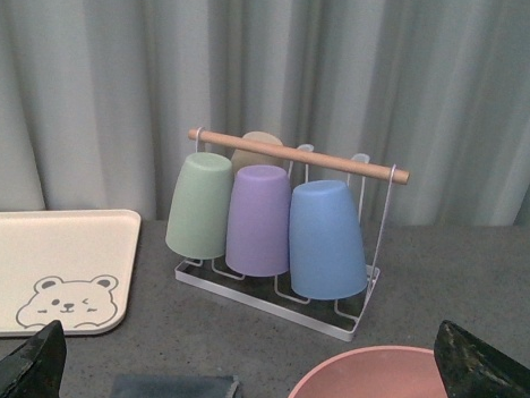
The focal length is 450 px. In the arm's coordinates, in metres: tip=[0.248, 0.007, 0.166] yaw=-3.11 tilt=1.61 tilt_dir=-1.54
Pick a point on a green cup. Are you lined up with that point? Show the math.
Green cup: pixel (202, 192)
Where the gripper would land if lowered straight down: below the picture
Gap right in the picture ≈ -0.014 m
Gap up in the picture ≈ 0.373 m
Picture right, in the arm's axes = (cos(yaw), sin(yaw)) = (cos(-3.11), sin(-3.11)) = (-1.000, -0.032)
Picture up, in the arm's axes = (-sin(yaw), cos(yaw)) = (0.032, -1.000)
Move = gap right · picture right + gap up · picture up = -0.014 · (-1.000, -0.032) + 0.373 · (0.032, -1.000) = (0.026, -0.373) m
Goal = tip + move = (0.248, 0.007) + (0.026, -0.373) = (0.274, -0.366) m
Length of the move = √(0.026² + (-0.373)²) = 0.374 m
Lined up (within 0.02 m)? 0.374 ≥ 0.02, so no
